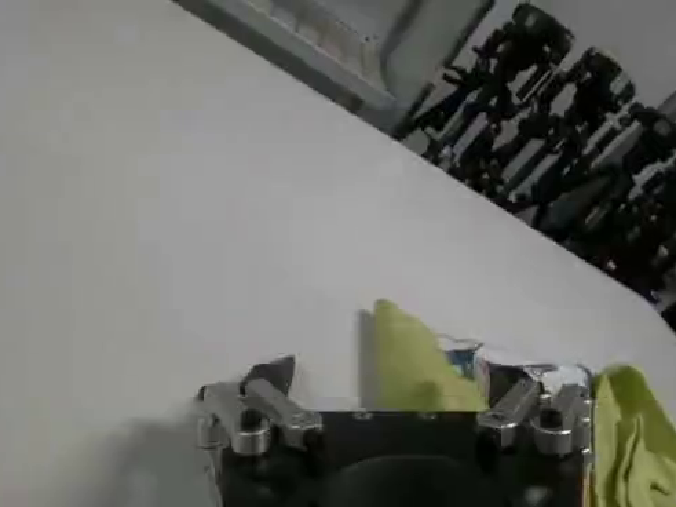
The real-world distance between the surface at column 207, row 354 and the surface at column 570, row 358 is approximately 36.4cm.
The depth of the surface at column 364, row 164 is 47.6cm.
Looking through the camera, the surface at column 583, row 327 is about 51.0cm away.
The surface at column 627, row 153 appears at a camera distance of 133.2cm.
The surface at column 611, row 33 has a depth from the camera of 150.4cm.
The surface at column 128, row 294 sits 20.6cm from the camera.
